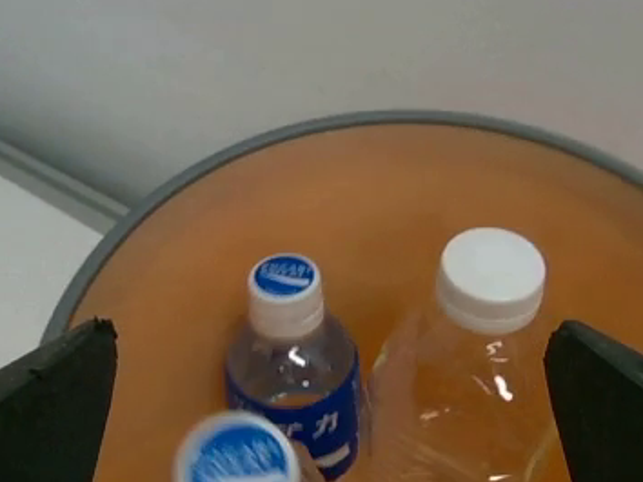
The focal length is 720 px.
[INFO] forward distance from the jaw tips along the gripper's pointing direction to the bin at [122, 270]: 3 inches
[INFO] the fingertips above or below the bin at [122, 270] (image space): below
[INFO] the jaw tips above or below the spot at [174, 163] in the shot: below
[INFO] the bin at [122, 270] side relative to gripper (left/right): left
